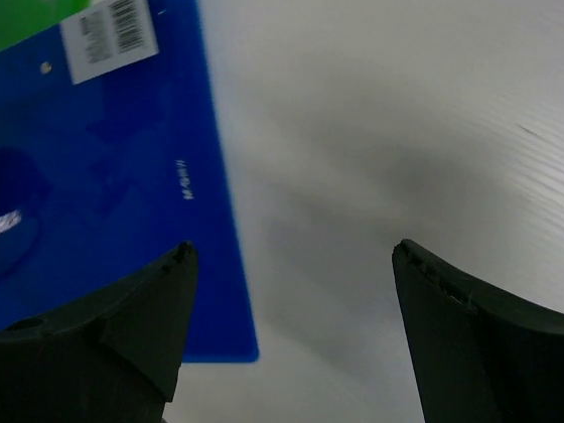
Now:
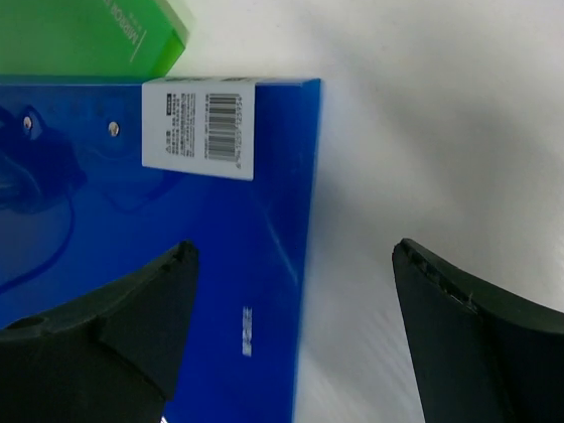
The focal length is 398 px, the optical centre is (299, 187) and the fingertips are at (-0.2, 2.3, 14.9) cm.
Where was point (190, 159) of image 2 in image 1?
[109, 59]
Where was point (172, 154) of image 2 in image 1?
[95, 63]
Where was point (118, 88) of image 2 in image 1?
[42, 33]
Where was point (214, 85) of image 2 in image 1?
out of view
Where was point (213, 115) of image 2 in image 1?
[118, 18]
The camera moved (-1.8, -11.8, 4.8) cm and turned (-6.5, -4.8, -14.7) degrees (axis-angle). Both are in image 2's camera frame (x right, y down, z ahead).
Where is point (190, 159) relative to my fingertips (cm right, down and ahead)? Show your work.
In image 1: (109, 59)
Lens distortion: small
With the camera's turn undone = (109, 59) rotated by (6.5, 4.8, 14.7) degrees = (184, -29)
Shift in y = -29 - 159 = -188 px
Pixels from centre = -29 - 187 = -216 px
Depth = (focal length * move down - pixels from centre * move ahead) / shift = (398 * (-11.8) - (-216) * 4.8) / (-188) = (-4696.4 - (-1036.8)) / (-188) = -3659.6 / (-188) = 19.5 cm
Right of the camera = (x - centre x) * depth / focal length = (190 - 299) * 19.5 / 398 = -5.3 cm
Down from the camera = (y - centre y) * depth / focal length = (159 - 187) * 19.5 / 398 = -1.4 cm
Offset = (right, down, depth) - fingertips = (-5.3, -1.4, 19.5) - (-0.2, 2.3, 14.9) = (-5.1, -3.7, 4.6) cm
If I closed now, would that point be between the fingertips? no
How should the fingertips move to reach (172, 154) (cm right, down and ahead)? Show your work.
In image 1: (95, 63)
Lens distortion: small
With the camera's turn undone = (95, 63) rotated by (6.5, 4.8, 14.7) degrees = (170, -28)
Shift in y = -28 - 154 = -182 px
Pixels from centre = -28 - 187 = -215 px
Depth = (focal length * move down - pixels from centre * move ahead) / shift = (398 * (-11.8) - (-215) * 4.8) / (-182) = (-4696.4 - (-1032)) / (-182) = -3664.4 / (-182) = 20.1 cm
Right of the camera = (x - centre x) * depth / focal length = (172 - 299) * 20.1 / 398 = -6.4 cm
Down from the camera = (y - centre y) * depth / focal length = (154 - 187) * 20.1 / 398 = -1.7 cm
Offset = (right, down, depth) - fingertips = (-6.4, -1.7, 20.1) - (-0.2, 2.3, 14.9) = (-6.2, -4.0, 5.2) cm
If I closed now, would that point be between the fingertips? no
